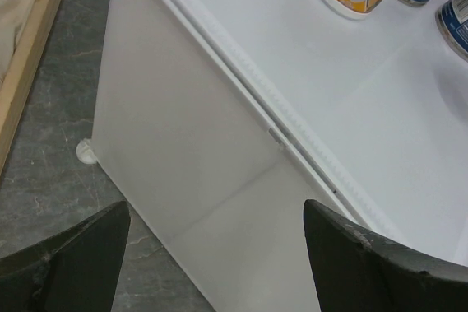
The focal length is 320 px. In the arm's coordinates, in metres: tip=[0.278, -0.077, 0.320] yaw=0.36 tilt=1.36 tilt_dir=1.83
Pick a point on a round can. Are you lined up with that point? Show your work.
Round can: at (456, 16)
Going straight down, the gripper lands at: (214, 207)
Offset right in the image ≈ 0.264 m
Offset up in the image ≈ 0.235 m
Image right, in the arm's axes = (cos(yaw), sin(yaw)) = (cos(0.36), sin(0.36)) = (0.936, 0.352)
Image up, in the arm's axes = (-sin(yaw), cos(yaw)) = (-0.352, 0.936)
Move = offset right × image right + offset up × image up = 0.264 × (0.936, 0.352) + 0.235 × (-0.352, 0.936) = (0.164, 0.313) m
Goal = tip + move = (0.278, -0.077) + (0.164, 0.313) = (0.442, 0.236) m
Distance to move = √(0.164² + 0.313²) = 0.353 m
Lined up (within 0.02 m)? 0.353 ≥ 0.02, so no
